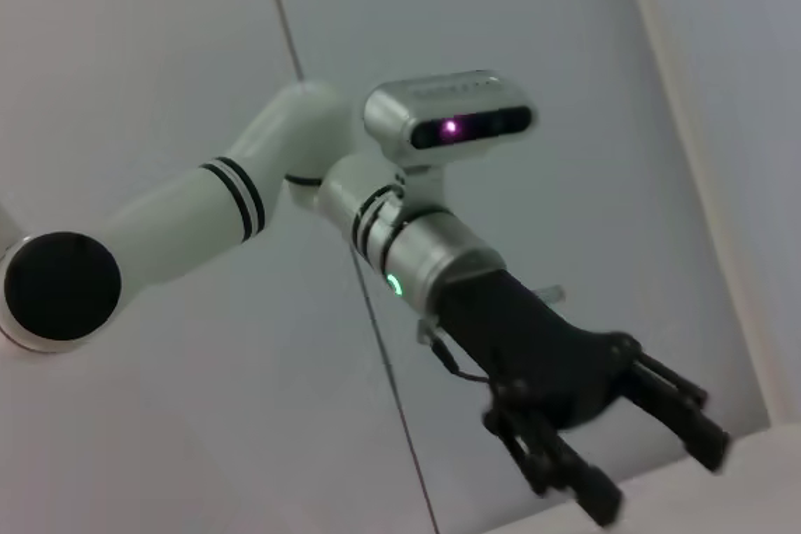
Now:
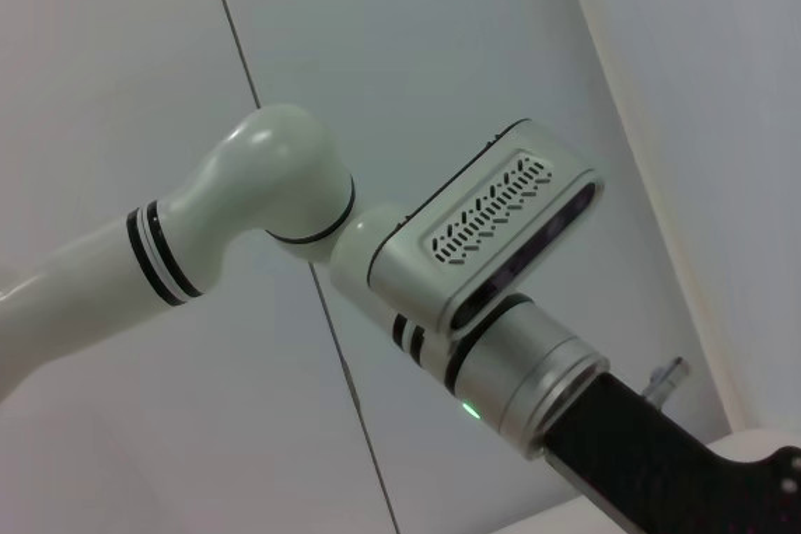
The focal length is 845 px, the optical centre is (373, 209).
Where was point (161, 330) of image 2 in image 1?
[204, 306]
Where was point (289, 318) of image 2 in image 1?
[328, 299]
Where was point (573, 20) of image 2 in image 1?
[625, 5]
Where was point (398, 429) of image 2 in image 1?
[433, 412]
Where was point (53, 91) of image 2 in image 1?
[104, 69]
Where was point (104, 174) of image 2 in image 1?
[152, 152]
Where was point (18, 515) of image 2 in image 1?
[63, 480]
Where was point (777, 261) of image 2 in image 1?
out of view
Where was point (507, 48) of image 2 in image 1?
[556, 33]
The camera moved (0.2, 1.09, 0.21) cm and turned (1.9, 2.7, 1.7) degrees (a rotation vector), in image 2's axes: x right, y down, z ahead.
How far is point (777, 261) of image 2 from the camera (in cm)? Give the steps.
Same point in image 1: out of view, so can't triangulate
Depth by eye ≈ 81.7 cm
